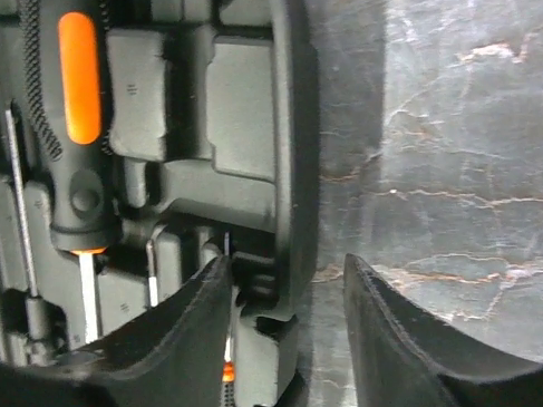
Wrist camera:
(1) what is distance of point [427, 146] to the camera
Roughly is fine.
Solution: 14 centimetres from the camera.
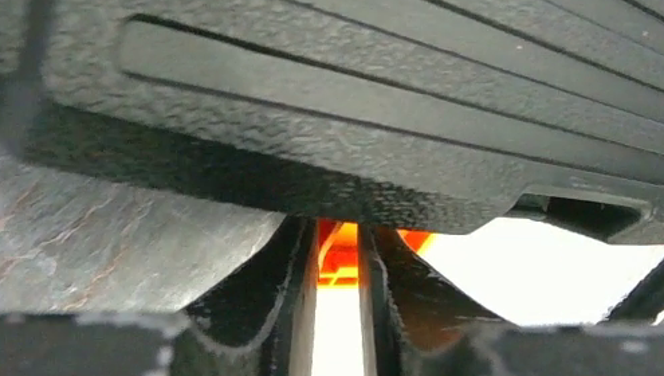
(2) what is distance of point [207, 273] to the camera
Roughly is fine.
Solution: 15 centimetres from the camera.
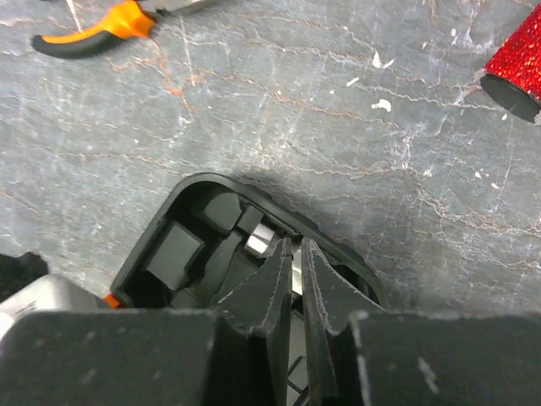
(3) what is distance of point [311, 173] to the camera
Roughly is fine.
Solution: 22 centimetres from the camera.
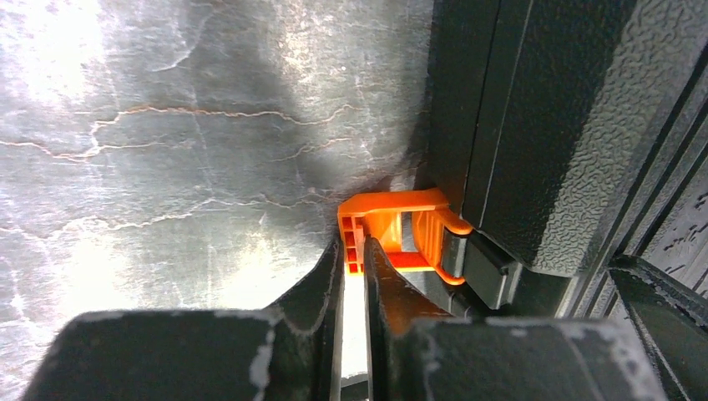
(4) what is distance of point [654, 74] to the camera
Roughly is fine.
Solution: 6 centimetres from the camera.
